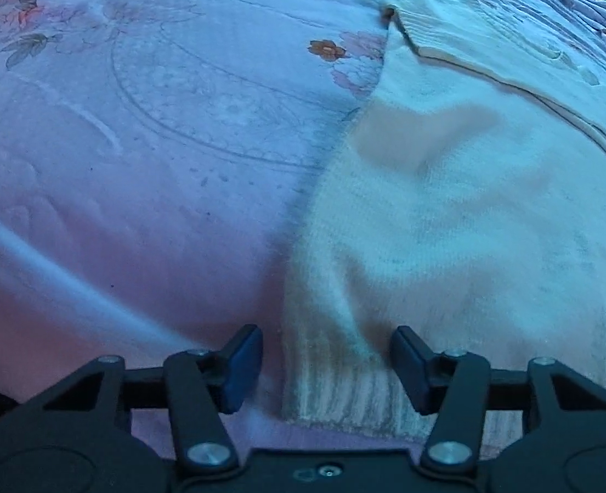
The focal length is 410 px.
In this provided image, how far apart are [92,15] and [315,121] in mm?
213

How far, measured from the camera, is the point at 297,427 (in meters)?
0.137

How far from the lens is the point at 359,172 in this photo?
0.661 feet

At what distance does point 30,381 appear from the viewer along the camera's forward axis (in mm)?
118

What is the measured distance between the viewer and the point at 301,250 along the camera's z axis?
0.532 feet

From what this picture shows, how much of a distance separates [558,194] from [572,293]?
9.0cm

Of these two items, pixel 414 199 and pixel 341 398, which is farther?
pixel 414 199

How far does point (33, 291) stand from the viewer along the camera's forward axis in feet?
0.441

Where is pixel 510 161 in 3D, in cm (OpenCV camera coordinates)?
(14.3, -5.9, 25.3)

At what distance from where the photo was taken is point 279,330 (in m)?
0.152

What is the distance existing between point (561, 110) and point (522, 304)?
280 mm

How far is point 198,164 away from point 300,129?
6.3cm

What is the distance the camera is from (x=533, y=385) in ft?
0.260

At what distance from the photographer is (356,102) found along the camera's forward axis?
0.813 feet

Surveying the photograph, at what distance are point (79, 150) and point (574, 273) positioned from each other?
283 mm

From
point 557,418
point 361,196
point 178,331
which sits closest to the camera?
point 557,418

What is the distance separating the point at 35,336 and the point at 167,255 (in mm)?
63

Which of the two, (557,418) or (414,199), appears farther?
(414,199)

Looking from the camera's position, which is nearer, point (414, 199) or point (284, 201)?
point (284, 201)

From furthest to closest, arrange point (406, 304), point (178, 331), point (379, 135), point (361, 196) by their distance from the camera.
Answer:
point (379, 135), point (361, 196), point (406, 304), point (178, 331)

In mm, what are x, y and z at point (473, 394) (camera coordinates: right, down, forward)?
(36, 32, 79)

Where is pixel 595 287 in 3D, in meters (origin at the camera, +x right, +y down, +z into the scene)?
(0.181, 0.026, 0.207)

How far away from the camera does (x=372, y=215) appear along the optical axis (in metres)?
0.190
